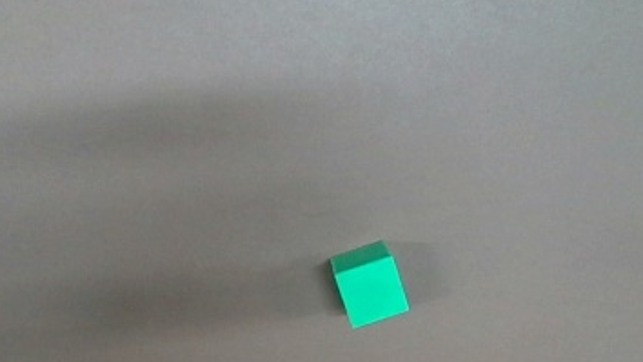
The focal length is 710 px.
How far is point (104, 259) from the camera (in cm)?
43.9
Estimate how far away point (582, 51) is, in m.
0.398
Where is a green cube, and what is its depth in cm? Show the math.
Position in the image: (366, 271)
Endpoints: (358, 248), (381, 319)
Apparent size = √((381 - 358)² + (319 - 248)²) = 75 px
Physical size ≈ 4.6 cm
Distance from the camera = focal length · physical size / apparent size = 710 · 4.6 / 75 = 43.5 cm
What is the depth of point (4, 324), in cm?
45.4
